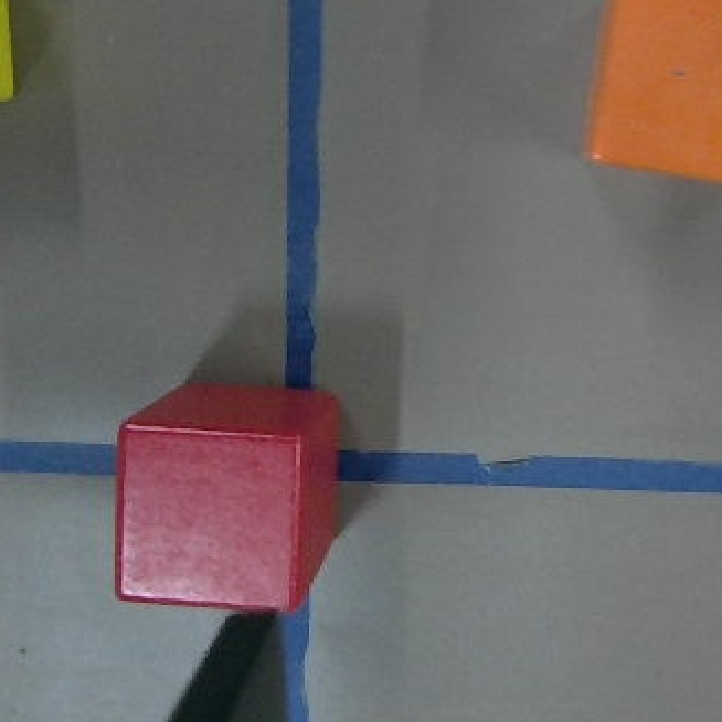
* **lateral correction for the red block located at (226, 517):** left
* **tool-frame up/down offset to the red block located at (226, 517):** 0.022 meters down
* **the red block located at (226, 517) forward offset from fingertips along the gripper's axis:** 0.106 meters
